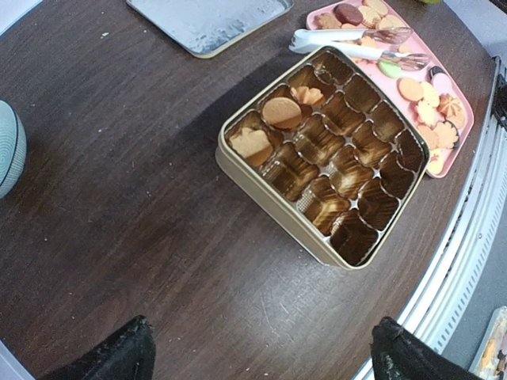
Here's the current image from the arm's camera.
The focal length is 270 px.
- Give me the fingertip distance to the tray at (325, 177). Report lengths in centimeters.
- 17.4 cm
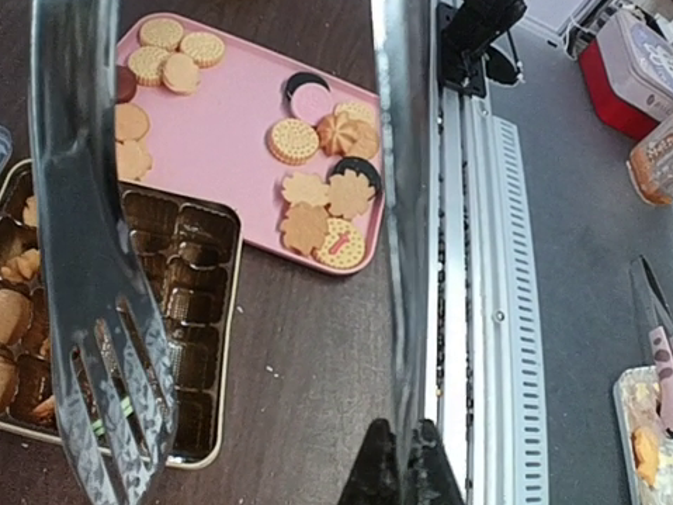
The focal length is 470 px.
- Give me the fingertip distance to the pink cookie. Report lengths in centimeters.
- 40.7 cm
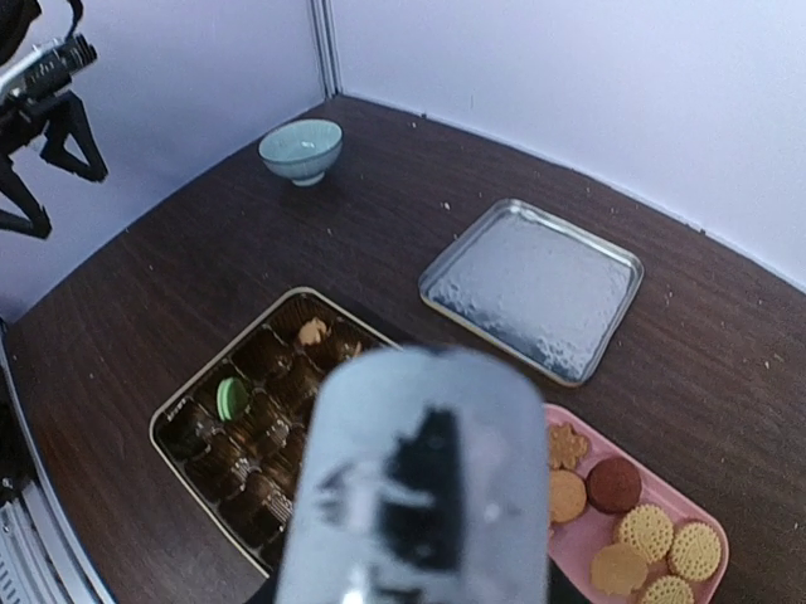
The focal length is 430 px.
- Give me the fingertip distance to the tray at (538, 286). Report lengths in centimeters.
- 35.2 cm
